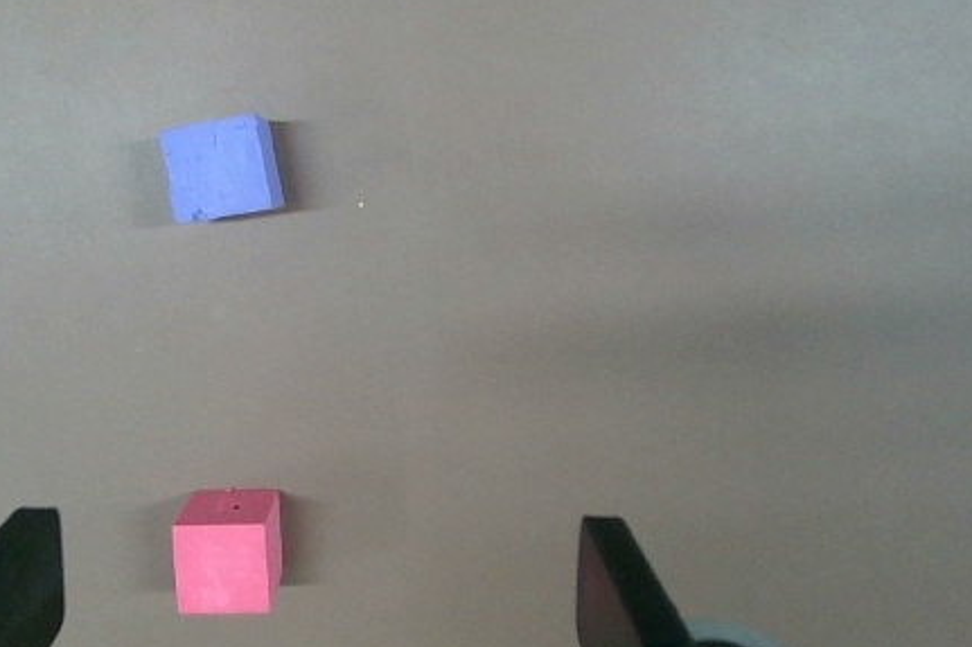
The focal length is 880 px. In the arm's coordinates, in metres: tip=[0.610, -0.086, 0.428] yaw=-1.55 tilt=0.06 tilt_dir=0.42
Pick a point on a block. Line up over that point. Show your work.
Block: at (226, 528)
Spot straight below the gripper: (379, 307)
Offset right in the image ≈ -0.097 m
Offset up in the image ≈ -0.132 m
Image right, in the arm's axes = (cos(yaw), sin(yaw)) = (cos(-1.55), sin(-1.55)) = (0.021, -1.000)
Image up, in the arm's axes = (-sin(yaw), cos(yaw)) = (1.000, 0.021)
Move = offset right × image right + offset up × image up = -0.097 × (0.021, -1.000) + (-0.132) × (1.000, 0.021) = (-0.134, 0.094) m
New position = tip + move = (0.610, -0.086) + (-0.134, 0.094) = (0.476, 0.008) m
Distance to move = √((-0.134)² + 0.094²) = 0.164 m
Lined up to begin with (within 0.02 m)? 0.164 ≥ 0.02, so no
